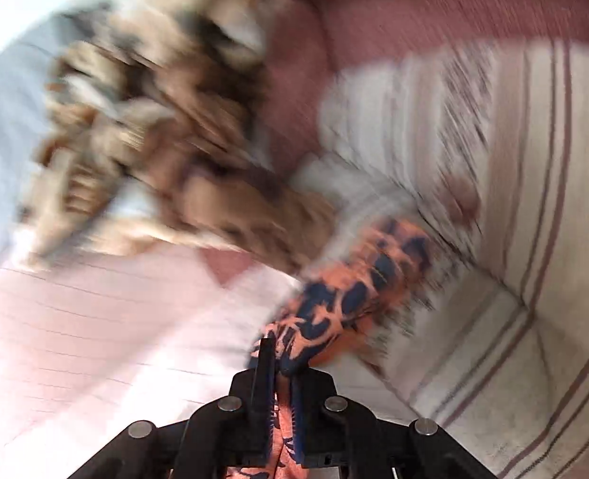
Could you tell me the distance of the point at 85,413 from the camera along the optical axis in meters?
0.25

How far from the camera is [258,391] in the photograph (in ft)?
0.27

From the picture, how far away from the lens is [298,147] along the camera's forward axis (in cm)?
34.9

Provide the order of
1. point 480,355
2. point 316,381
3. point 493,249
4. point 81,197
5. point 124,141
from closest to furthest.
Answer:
point 316,381 → point 480,355 → point 493,249 → point 81,197 → point 124,141

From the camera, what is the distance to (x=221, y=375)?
0.855 ft

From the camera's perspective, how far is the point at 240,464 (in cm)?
5.9

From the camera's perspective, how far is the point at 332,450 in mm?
60

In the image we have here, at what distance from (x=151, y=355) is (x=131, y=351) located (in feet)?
0.16

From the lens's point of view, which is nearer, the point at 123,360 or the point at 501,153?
the point at 501,153

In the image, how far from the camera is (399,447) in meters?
0.06

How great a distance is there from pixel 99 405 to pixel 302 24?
0.56 meters

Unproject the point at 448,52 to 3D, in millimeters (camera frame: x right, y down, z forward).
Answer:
(138, -169, 194)

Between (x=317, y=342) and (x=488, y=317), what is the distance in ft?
0.44

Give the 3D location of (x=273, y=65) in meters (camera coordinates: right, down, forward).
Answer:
(-0.024, -0.226, 0.330)

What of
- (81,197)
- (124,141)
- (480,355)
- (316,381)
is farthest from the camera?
(124,141)

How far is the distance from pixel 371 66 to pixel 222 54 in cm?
16.7

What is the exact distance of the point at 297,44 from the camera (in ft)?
1.08

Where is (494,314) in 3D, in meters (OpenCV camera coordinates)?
(0.134, 0.046, 0.156)

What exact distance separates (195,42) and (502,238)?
0.34m

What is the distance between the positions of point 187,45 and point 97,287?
0.31 metres

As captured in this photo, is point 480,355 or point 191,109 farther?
point 191,109

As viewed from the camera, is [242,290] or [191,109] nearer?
[191,109]

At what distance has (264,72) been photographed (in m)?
0.33
